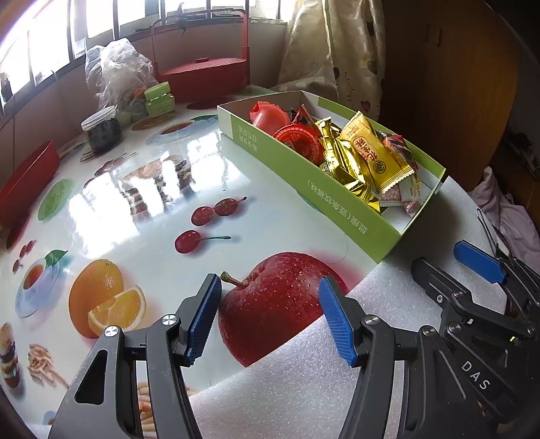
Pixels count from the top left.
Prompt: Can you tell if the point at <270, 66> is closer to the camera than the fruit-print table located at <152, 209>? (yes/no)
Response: no

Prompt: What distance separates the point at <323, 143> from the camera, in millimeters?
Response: approx. 183 millimeters

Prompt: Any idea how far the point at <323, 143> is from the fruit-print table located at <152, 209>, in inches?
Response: approx. 7 inches

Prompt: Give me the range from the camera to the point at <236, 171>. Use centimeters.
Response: approx. 20 centimeters

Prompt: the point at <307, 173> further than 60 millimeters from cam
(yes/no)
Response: yes

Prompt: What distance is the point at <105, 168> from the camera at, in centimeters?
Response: approx. 21 centimeters

